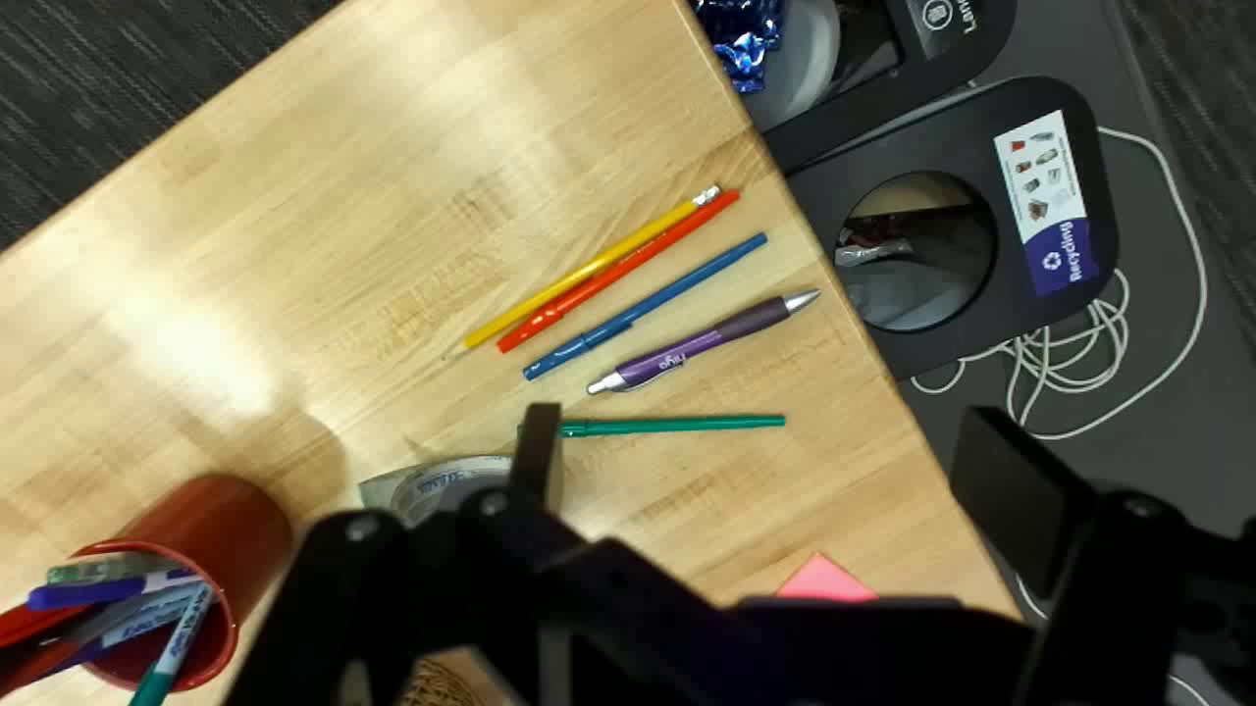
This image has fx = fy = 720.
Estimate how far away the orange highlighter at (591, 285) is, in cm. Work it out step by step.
True span ≈ 15.2 cm
Opposite edges: (498, 347), (736, 190)
Apparent span = sqrt((736 - 498)^2 + (347 - 190)^2) = 285 px
Depth = focal length * true span / apparent span = 720 * 15.2 / 285 = 38.4 cm
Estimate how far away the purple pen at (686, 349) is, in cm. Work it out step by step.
True span ≈ 13.6 cm
Opposite edges: (589, 393), (817, 290)
Apparent span = sqrt((817 - 589)^2 + (393 - 290)^2) = 250 px
Depth = focal length * true span / apparent span = 720 * 13.6 / 250 = 39.2 cm
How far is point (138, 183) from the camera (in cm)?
37.2
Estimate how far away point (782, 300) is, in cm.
38.4
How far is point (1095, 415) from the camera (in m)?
1.495
